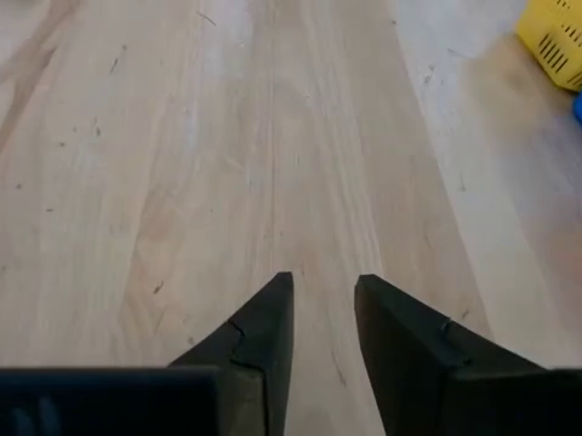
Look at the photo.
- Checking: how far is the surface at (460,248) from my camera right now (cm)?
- The camera is 18.0 cm from the surface at (460,248).
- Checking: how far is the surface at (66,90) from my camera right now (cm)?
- The camera is 14.7 cm from the surface at (66,90).
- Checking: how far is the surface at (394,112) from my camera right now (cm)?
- The camera is 22.4 cm from the surface at (394,112).
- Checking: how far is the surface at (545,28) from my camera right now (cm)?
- The camera is 34.5 cm from the surface at (545,28).
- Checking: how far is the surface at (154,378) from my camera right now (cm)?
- The camera is 3.5 cm from the surface at (154,378).
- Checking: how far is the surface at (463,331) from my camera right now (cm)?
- The camera is 7.1 cm from the surface at (463,331).
